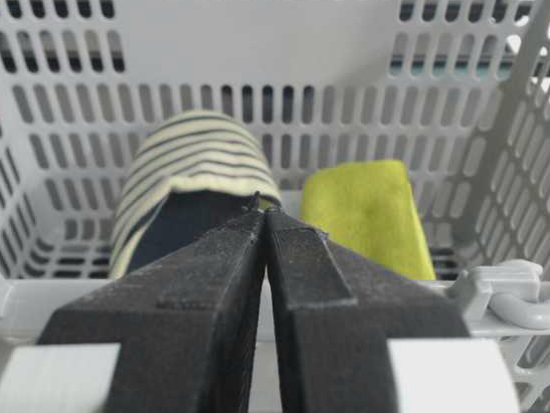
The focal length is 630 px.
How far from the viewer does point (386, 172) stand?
44.1 cm

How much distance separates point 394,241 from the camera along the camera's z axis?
39.9cm

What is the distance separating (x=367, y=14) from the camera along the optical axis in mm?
384

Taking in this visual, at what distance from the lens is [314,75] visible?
0.413m
